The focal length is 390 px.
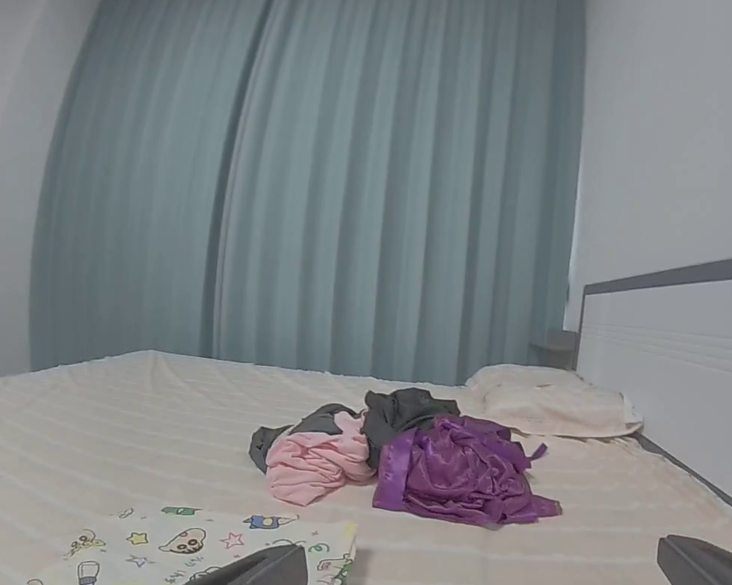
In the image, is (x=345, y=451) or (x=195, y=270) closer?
(x=345, y=451)

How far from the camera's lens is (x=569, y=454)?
2.354 feet

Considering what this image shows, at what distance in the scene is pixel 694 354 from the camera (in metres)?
0.596

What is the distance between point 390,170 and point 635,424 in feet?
5.040

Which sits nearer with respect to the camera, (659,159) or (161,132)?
(659,159)

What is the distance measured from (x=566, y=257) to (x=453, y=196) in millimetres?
620

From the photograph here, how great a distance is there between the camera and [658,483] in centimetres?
54.3

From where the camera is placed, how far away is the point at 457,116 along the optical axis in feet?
5.991

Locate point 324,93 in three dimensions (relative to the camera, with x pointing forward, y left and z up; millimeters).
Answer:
(1964, 248, 1015)

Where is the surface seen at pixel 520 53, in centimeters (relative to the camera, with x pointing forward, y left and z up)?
(180.1, -73.1, 129.2)

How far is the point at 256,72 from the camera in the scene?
204.9 cm

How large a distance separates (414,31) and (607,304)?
5.673 feet

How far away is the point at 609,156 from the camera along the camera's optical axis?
1.309 m

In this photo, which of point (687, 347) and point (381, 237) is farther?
point (381, 237)

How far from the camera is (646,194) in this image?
953 mm

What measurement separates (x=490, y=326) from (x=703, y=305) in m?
1.221

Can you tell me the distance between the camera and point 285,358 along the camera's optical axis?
1922mm

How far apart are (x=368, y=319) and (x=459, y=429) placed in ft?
4.037

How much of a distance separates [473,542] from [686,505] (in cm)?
40.8

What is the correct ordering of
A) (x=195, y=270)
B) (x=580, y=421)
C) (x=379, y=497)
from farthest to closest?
(x=195, y=270), (x=580, y=421), (x=379, y=497)

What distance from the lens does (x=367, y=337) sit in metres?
1.837

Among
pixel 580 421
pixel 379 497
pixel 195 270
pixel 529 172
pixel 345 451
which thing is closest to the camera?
pixel 379 497

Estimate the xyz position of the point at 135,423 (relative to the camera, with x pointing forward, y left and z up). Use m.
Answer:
(0.830, 0.542, -0.273)
